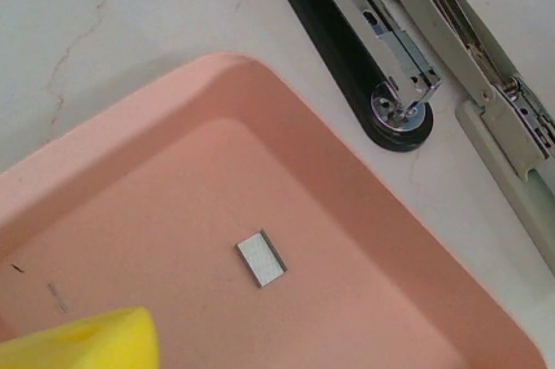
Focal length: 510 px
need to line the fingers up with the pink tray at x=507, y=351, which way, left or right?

For the pink tray at x=507, y=351, it's right.

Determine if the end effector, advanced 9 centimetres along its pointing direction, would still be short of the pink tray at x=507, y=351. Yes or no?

no

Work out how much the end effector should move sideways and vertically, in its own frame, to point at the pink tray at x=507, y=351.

It's 5.6 centimetres to the right and 8.1 centimetres down in the gripper's frame.

